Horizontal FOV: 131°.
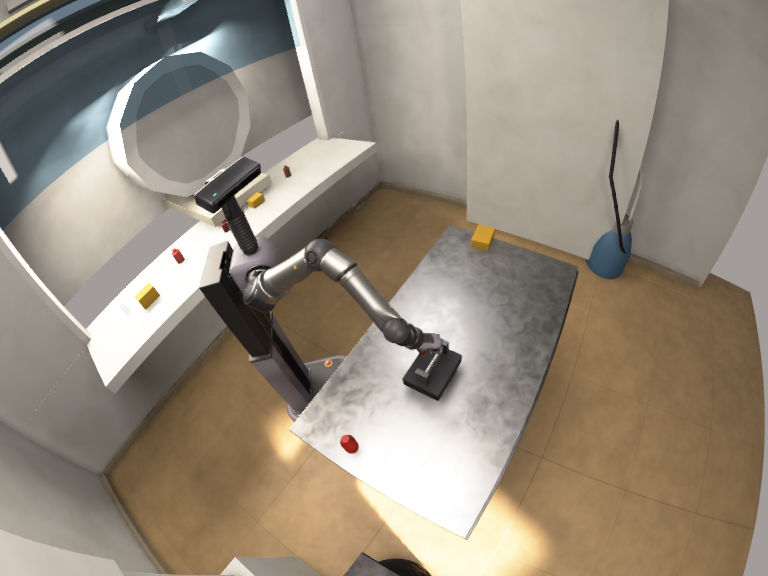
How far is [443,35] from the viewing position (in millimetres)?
2115

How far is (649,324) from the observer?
2.022m

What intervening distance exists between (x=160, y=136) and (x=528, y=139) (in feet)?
8.508

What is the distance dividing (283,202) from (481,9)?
1.874m

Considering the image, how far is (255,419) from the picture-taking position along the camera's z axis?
2.017 m

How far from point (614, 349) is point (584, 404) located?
0.514 metres

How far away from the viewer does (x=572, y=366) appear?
6.404 ft

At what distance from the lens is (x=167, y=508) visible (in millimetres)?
1582

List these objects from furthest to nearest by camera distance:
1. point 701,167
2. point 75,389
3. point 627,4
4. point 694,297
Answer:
point 694,297
point 701,167
point 75,389
point 627,4

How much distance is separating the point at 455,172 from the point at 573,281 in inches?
79.24

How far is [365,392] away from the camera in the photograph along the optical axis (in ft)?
3.831

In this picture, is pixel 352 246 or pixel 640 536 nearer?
pixel 640 536

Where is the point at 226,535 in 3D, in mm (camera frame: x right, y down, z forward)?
(-944, 1484, 1481)

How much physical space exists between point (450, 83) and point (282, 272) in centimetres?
237.3

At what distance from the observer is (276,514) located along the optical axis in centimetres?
157.7

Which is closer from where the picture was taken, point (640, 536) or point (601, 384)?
point (640, 536)

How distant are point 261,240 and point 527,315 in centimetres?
107.0

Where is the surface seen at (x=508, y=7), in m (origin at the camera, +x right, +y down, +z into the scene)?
(0.783, -1.764, 1.496)

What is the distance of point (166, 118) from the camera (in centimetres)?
176.3

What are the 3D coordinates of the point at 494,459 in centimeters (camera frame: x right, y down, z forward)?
(35.1, 54.5, 93.6)

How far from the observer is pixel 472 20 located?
1.688m

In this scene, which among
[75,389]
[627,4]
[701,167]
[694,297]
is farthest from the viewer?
[694,297]

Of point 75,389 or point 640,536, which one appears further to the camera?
point 75,389
